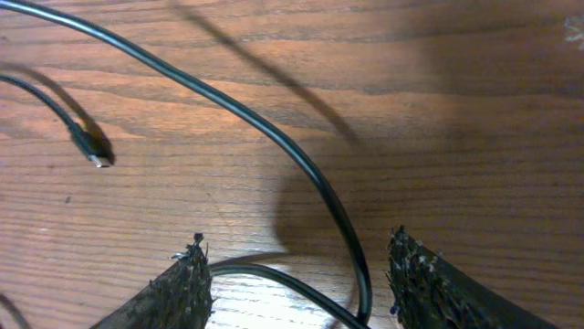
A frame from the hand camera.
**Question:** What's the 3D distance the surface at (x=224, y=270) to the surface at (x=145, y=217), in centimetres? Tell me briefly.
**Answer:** Between the surface at (x=224, y=270) and the surface at (x=145, y=217), the distance is 5.3 cm.

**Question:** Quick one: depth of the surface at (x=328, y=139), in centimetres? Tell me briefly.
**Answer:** In camera coordinates, the surface at (x=328, y=139) has a depth of 14.1 cm.

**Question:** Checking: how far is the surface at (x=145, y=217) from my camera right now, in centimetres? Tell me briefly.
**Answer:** Measured from the camera, the surface at (x=145, y=217) is 15.5 cm away.

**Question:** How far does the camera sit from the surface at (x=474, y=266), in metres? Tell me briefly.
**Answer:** The range from the camera to the surface at (x=474, y=266) is 0.120 m.

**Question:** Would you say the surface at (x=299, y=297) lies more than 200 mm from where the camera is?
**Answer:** No.

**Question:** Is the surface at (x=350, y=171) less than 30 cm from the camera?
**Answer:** Yes.

